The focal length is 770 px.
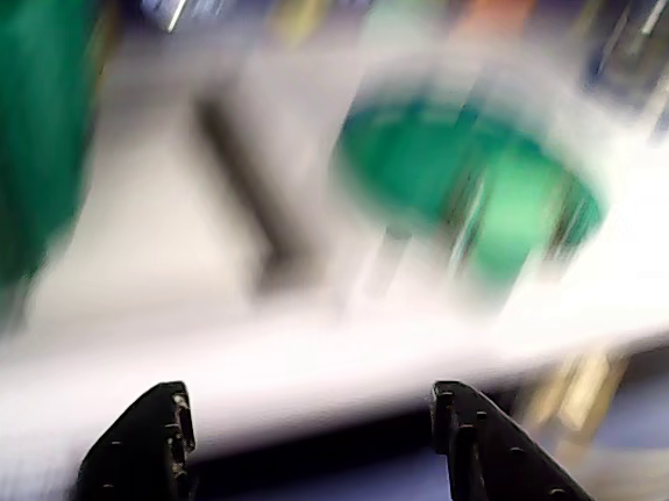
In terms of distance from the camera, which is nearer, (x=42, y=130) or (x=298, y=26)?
(x=42, y=130)

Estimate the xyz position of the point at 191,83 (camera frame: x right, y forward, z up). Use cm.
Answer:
(-7.7, 40.9, 9.0)

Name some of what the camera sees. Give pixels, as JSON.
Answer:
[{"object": "blurred green disc", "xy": [472, 191]}]

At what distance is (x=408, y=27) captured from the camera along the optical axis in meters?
0.478

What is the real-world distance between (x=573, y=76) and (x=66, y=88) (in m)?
0.343

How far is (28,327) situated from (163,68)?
0.621 ft

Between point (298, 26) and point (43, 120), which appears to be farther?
point (298, 26)

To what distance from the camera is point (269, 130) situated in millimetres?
382

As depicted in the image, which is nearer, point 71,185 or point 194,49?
point 71,185

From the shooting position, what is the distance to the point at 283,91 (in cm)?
41.3

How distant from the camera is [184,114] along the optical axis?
38.5cm

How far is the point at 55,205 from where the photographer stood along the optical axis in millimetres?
269

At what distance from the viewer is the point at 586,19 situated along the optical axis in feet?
1.698

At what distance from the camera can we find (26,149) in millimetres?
239

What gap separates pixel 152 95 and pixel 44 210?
146 mm

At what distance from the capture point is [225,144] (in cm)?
36.9

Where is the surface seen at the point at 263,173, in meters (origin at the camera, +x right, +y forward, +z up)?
(-0.033, 0.355, 0.036)

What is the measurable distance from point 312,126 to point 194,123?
0.059m
